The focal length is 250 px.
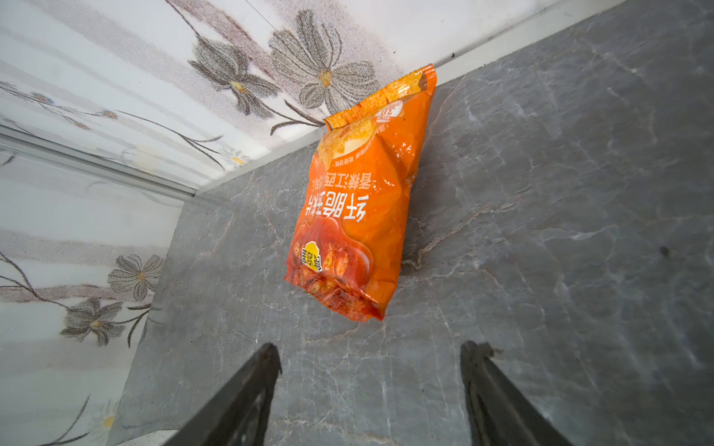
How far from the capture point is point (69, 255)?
1.714ft

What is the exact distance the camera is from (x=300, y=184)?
0.891 ft

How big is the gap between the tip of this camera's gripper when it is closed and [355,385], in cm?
8.1

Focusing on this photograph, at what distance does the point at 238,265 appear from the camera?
0.32 meters

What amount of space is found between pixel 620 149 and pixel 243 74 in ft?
1.02

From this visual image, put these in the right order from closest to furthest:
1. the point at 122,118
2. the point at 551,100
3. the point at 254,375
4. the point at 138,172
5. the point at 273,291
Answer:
the point at 254,375, the point at 551,100, the point at 273,291, the point at 122,118, the point at 138,172

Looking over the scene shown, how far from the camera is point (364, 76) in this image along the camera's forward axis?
24.0 cm

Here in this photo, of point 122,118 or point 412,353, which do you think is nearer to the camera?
point 412,353

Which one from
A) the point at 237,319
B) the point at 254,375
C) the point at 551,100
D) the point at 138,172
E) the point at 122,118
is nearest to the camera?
the point at 254,375

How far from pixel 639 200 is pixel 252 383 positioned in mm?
148

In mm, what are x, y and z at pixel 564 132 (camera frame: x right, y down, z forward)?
(94, -36, 120)

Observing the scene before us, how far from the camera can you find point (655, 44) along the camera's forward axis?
10.7cm

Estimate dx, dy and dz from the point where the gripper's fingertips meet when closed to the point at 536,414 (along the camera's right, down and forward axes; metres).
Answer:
(0.046, 0.000, -0.027)

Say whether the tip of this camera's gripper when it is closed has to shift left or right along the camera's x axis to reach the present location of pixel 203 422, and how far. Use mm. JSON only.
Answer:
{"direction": "left", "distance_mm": 34}

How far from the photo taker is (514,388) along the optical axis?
74 millimetres

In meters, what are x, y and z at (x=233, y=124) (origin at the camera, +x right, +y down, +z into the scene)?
(-0.188, -0.119, 0.356)

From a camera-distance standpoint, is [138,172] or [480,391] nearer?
[480,391]

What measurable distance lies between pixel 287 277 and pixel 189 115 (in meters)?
0.29

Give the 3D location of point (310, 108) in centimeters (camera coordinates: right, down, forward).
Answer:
(-6.6, -11.6, 29.5)

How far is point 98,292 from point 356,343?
69.6 centimetres

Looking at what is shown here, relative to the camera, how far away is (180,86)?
11.91 inches

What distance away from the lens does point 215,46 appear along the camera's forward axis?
0.24 meters

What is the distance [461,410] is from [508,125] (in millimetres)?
137

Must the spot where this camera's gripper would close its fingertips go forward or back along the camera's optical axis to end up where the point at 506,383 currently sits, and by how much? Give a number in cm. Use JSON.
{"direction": "back", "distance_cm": 1.8}

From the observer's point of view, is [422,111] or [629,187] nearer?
[629,187]

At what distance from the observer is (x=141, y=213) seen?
1.992 ft

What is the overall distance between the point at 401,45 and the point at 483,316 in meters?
0.20
